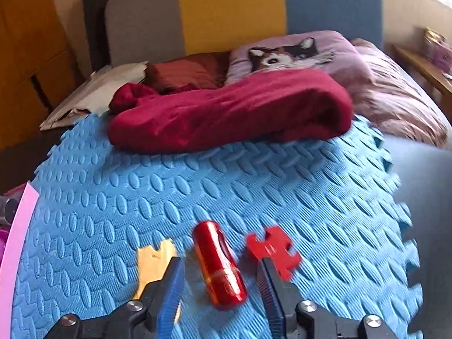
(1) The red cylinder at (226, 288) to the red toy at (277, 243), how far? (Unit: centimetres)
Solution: 5.4 cm
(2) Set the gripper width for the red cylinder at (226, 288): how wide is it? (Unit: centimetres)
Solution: 2.6 cm
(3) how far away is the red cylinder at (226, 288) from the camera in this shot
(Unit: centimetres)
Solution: 14.7 cm
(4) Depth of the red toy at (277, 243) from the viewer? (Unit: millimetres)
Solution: 170 mm
